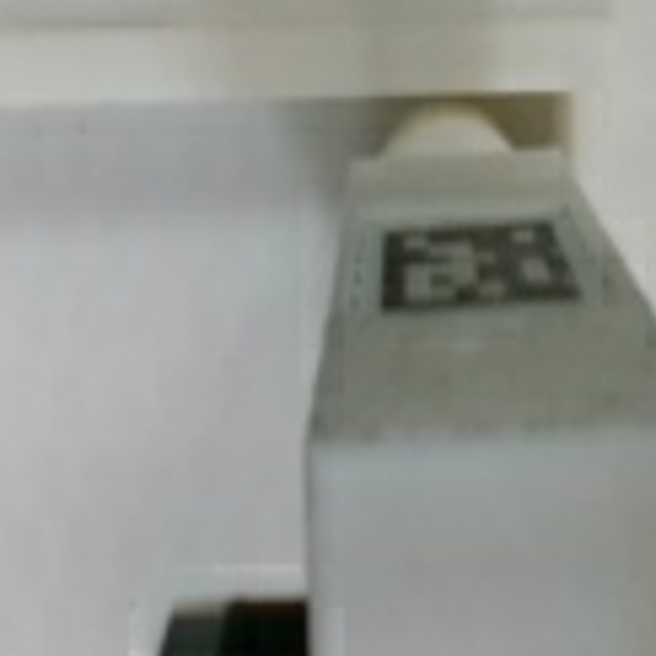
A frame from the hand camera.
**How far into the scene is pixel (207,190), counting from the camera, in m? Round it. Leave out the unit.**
0.16

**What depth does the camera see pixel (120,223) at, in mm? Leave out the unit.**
163

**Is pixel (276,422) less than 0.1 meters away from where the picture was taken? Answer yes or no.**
no

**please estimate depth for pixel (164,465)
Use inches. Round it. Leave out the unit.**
7

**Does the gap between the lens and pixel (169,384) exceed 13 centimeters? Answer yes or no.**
yes

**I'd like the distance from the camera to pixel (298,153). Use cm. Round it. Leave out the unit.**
16

